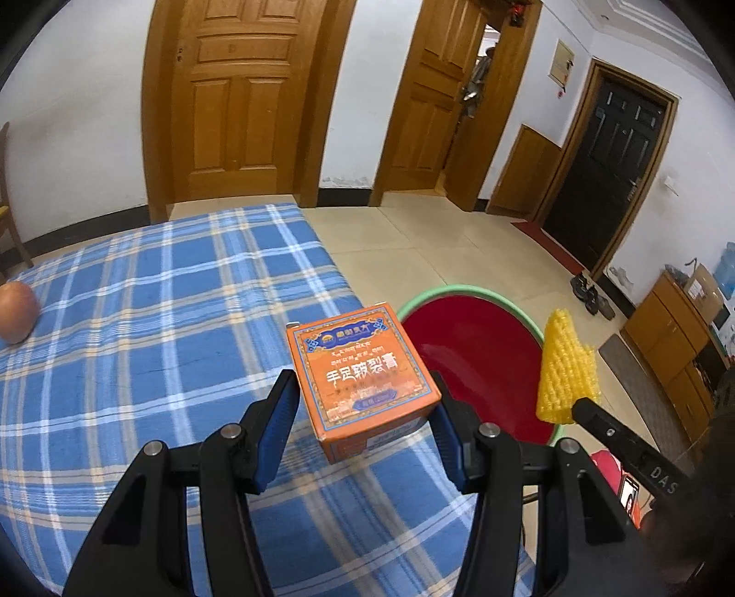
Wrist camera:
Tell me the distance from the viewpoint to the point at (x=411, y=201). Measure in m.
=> 1.973 m
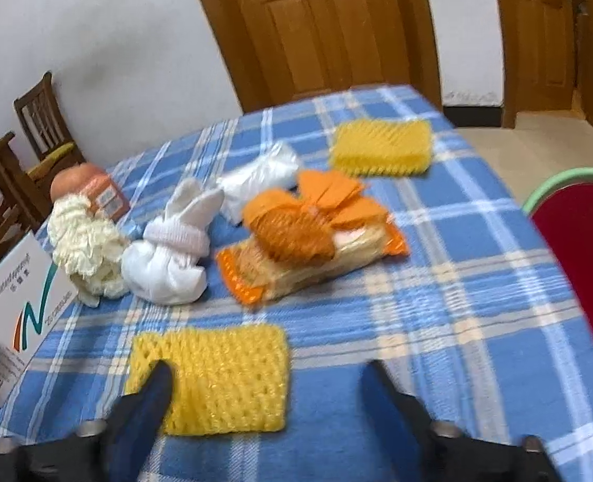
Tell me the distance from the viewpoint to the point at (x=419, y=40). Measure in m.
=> 1.177 m
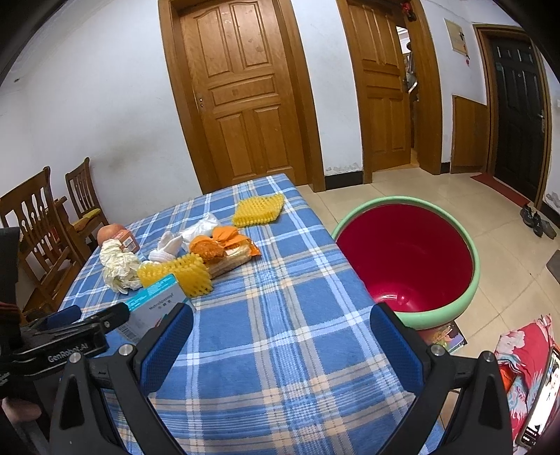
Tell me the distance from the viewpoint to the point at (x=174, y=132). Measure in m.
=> 1.294 m
